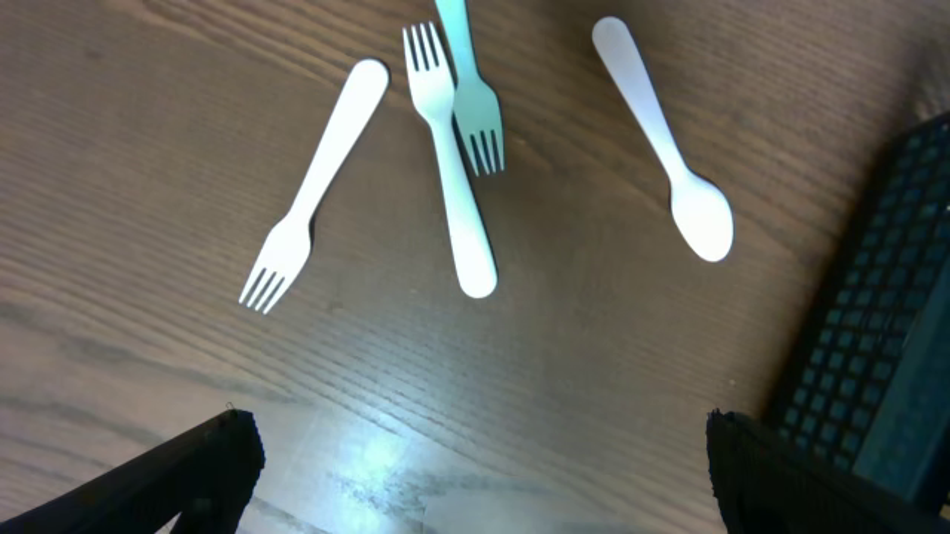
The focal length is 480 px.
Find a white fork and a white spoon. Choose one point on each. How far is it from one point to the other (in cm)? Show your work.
White fork: pixel (282, 258), depth ≈ 28.4 cm
White spoon: pixel (701, 209), depth ≈ 28.6 cm
Difference in the image plane ≈ 25.0 cm
Depth difference = 28.6 - 28.4 = 0.2 cm
Distance = √(difference in the image plane² + depth difference²) = √(25.0² + 0.2²) = 25.0 cm
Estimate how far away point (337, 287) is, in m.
0.286
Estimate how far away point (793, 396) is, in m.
0.274
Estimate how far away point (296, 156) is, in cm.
28.7
